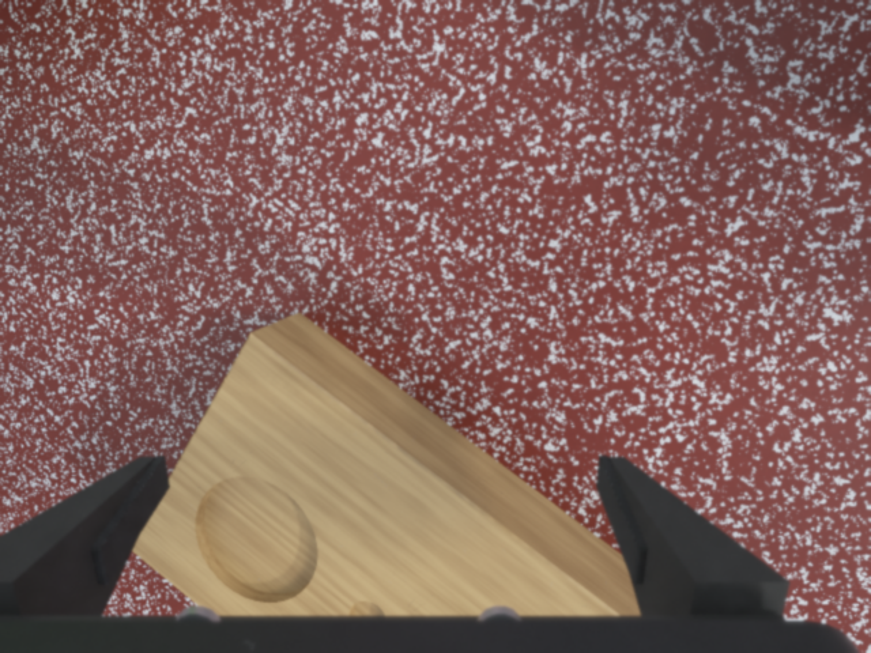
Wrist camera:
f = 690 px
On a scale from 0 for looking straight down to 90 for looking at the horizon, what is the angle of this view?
Approx. 21 deg

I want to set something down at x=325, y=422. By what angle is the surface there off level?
Approx. 0 deg

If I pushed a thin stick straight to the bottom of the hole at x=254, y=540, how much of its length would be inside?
Approx. 0.4 cm

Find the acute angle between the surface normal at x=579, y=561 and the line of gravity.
Approx. 90 deg

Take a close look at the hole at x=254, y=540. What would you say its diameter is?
Approx. 3.3 cm

